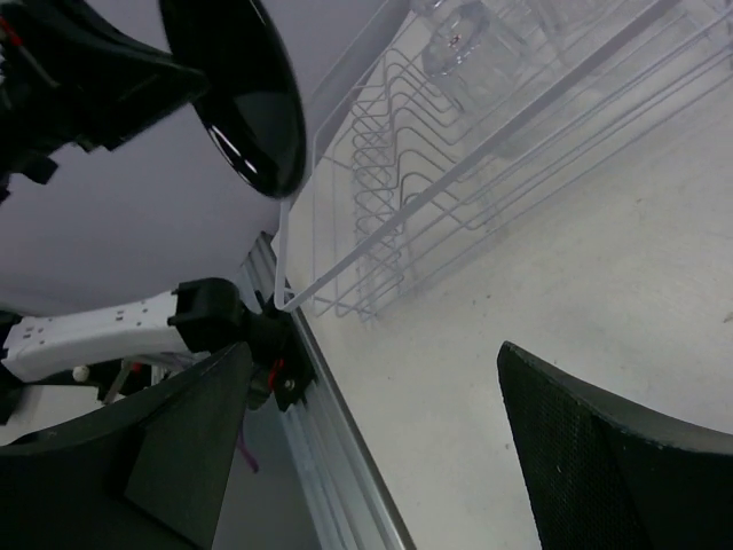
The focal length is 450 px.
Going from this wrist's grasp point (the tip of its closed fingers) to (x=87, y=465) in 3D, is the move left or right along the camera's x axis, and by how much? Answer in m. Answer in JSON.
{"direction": "left", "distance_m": 0.041}

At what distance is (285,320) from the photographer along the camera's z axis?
623mm

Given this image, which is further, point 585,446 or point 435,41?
point 435,41

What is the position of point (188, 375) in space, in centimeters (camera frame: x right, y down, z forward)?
(-4.7, 2.3, 11.2)

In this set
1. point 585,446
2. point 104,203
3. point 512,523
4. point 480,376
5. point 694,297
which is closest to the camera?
point 585,446

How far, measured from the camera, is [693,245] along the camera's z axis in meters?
0.274

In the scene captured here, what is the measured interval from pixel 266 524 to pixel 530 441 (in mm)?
485

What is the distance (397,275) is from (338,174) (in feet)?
0.892

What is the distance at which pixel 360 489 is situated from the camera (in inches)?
16.28

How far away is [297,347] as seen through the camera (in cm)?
57.4

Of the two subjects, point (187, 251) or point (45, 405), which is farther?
point (45, 405)

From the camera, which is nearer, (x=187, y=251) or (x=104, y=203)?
(x=104, y=203)

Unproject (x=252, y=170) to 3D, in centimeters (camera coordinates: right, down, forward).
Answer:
(-8.5, -7.8, 31.2)

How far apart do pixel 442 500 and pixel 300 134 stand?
0.285 metres

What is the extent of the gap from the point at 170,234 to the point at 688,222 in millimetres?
750

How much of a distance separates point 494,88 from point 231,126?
232 millimetres

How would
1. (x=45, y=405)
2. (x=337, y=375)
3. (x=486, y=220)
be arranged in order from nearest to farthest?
(x=486, y=220) → (x=337, y=375) → (x=45, y=405)

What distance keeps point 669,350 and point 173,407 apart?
276 mm

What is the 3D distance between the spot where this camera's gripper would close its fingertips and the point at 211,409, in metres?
0.056

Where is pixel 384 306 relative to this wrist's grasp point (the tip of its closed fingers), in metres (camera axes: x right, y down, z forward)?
(0.011, 0.008, 0.339)

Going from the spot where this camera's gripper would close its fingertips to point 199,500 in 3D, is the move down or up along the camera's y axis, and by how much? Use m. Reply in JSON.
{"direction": "down", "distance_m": 0.034}

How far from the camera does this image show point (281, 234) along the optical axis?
1.662 ft

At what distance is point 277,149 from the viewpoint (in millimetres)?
280

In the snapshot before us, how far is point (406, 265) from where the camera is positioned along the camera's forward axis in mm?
484

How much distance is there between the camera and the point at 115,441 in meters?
0.073

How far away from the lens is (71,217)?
70.6cm

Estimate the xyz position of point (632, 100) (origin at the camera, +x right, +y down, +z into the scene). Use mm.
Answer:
(198, -140, 343)
